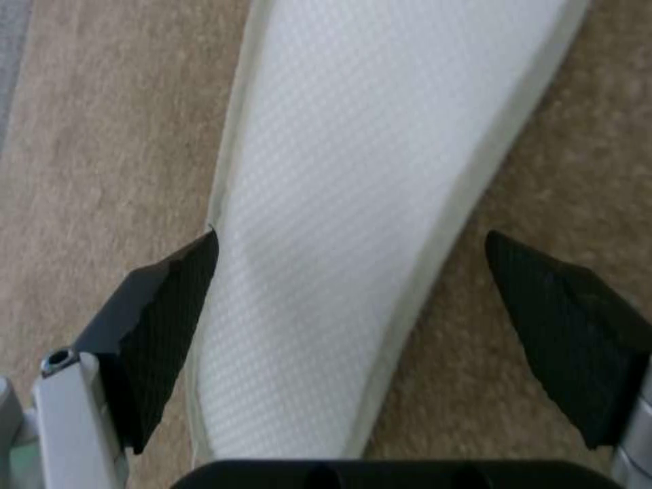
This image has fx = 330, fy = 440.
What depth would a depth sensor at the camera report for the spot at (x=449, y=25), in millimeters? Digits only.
138

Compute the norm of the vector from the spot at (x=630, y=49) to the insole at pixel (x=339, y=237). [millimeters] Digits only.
117

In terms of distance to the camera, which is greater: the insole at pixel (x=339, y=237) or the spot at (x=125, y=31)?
spot at (x=125, y=31)

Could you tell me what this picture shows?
An open gripper with two black fingers is over a white, textured piece that looks like an insole, lying on a brown, fuzzy surface.

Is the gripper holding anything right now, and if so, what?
No, its fingers are spread open and it isn't holding anything.

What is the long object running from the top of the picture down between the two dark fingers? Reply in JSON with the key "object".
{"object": "a white, textured padded piece that looks like an insole"}

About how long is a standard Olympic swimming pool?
A standard Olympic swimming pool is 50 metres long.

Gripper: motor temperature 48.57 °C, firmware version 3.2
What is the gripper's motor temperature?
The gripper's motor temperature is 48.57 °C.

